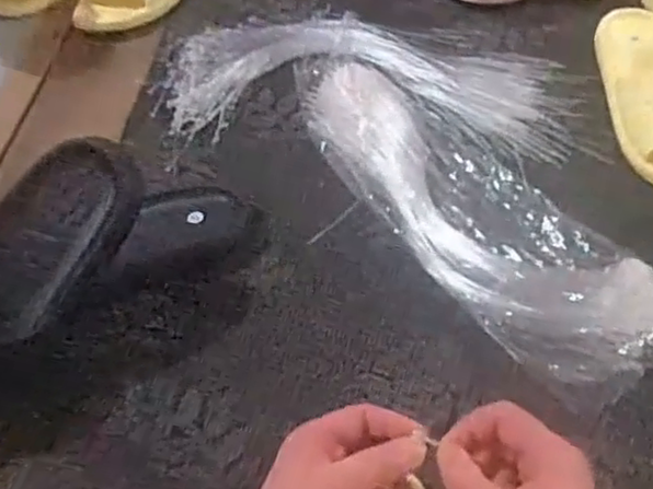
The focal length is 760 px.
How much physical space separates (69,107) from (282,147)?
25.8 centimetres

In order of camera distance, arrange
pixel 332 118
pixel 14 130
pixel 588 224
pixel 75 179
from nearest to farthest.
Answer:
pixel 75 179
pixel 588 224
pixel 332 118
pixel 14 130

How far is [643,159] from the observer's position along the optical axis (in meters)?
0.642

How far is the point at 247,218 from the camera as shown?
0.675m

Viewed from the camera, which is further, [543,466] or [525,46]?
[525,46]

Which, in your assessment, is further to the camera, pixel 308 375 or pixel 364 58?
pixel 364 58

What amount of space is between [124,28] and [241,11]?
0.430 ft

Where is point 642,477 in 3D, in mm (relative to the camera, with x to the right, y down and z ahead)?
(215, 159, 505)

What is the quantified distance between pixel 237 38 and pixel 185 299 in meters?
0.346

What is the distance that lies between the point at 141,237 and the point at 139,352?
9.4 centimetres

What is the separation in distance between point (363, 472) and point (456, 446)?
53mm

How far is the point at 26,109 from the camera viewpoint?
819 mm

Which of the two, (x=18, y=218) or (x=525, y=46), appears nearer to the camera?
(x=18, y=218)

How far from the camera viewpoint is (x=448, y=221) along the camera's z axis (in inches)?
25.18

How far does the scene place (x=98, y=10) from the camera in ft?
2.831

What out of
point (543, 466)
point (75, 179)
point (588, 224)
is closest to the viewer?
point (543, 466)

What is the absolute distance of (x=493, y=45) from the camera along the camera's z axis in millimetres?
789

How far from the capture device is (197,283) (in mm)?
622

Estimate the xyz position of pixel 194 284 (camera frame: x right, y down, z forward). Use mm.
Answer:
(-105, 32, 622)

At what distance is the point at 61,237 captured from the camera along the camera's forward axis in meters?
0.564

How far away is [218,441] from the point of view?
0.564 m

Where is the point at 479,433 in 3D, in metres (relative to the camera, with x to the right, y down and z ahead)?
(0.086, 0.106, 0.423)

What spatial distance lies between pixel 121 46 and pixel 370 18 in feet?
0.924
